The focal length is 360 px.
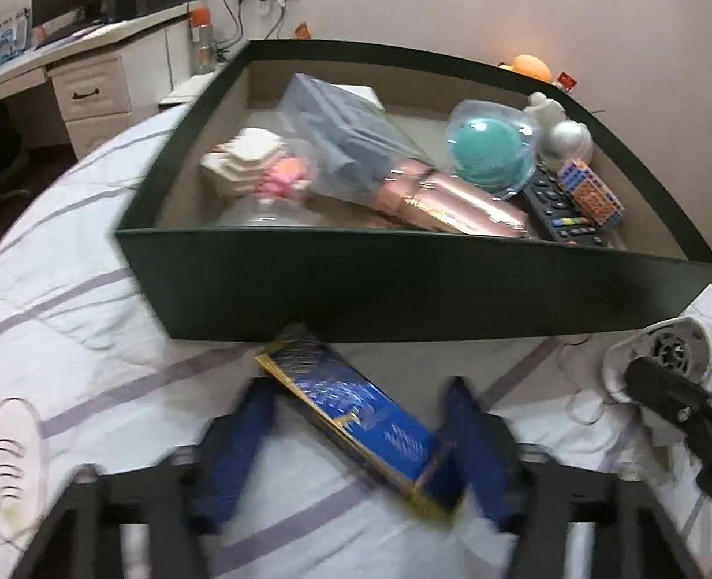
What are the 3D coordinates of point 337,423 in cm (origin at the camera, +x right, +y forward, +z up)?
(-0.6, 10.2, -4.0)

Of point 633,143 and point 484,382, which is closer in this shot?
point 484,382

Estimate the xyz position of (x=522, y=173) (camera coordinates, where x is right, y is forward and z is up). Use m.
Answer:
(0.098, 0.186, 0.069)

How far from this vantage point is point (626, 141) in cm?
116.1

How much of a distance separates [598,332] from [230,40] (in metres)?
1.445

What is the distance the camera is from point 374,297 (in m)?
0.109

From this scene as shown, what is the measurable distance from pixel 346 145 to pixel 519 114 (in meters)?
0.125

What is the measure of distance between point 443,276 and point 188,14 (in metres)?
1.357

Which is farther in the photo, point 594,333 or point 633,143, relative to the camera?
point 633,143

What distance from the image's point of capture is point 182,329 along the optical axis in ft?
0.385

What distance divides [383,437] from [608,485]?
68mm

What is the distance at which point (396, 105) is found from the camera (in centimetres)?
27.3

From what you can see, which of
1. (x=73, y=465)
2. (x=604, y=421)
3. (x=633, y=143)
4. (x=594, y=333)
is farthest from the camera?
(x=633, y=143)

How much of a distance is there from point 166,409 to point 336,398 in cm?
6.0

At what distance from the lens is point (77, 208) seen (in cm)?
15.9

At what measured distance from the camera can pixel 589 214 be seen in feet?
0.608

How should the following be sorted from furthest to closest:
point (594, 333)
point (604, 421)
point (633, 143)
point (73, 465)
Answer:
point (633, 143) → point (594, 333) → point (604, 421) → point (73, 465)

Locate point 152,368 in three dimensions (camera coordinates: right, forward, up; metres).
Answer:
(-0.075, 0.113, -0.029)

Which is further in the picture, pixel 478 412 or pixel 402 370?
pixel 402 370

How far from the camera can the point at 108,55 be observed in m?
0.617

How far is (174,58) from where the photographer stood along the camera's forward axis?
0.889 meters

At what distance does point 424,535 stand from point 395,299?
0.077 m

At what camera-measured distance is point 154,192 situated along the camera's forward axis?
10.9 cm
